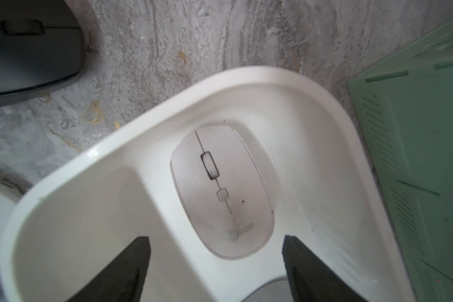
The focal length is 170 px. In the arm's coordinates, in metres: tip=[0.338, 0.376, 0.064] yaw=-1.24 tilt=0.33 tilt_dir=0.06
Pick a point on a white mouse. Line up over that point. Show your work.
White mouse: pixel (221, 190)
Where the gripper would land: (219, 205)
Error right in the image ≈ 0.001 m
Error up in the image ≈ 0.013 m
Image right, in the arm's axes = (cos(yaw), sin(yaw)) = (cos(-1.24), sin(-1.24)) = (0.325, -0.946)
Image up, in the arm's axes = (-sin(yaw), cos(yaw)) = (0.946, 0.325)
Move = error right × image right + error up × image up = 0.001 × (0.325, -0.946) + 0.013 × (0.946, 0.325) = (0.013, 0.003) m
New position = tip + move = (0.338, 0.376) + (0.013, 0.003) = (0.351, 0.379) m
Distance to move = √(0.013² + 0.003²) = 0.013 m
Lined up to begin with (within 0.02 m)? 0.013 < 0.02, so yes
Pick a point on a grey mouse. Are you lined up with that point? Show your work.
Grey mouse: pixel (35, 47)
Where the gripper would land: (219, 205)
Error right in the image ≈ -0.103 m
Error up in the image ≈ 0.101 m
Image right, in the arm's axes = (cos(yaw), sin(yaw)) = (cos(-1.24), sin(-1.24)) = (0.325, -0.946)
Image up, in the arm's axes = (-sin(yaw), cos(yaw)) = (0.946, 0.325)
Move = error right × image right + error up × image up = -0.103 × (0.325, -0.946) + 0.101 × (0.946, 0.325) = (0.062, 0.130) m
New position = tip + move = (0.338, 0.376) + (0.062, 0.130) = (0.400, 0.506) m
Distance to move = √(0.062² + 0.130²) = 0.144 m
Lined up (within 0.02 m)? 0.144 ≥ 0.02, so no
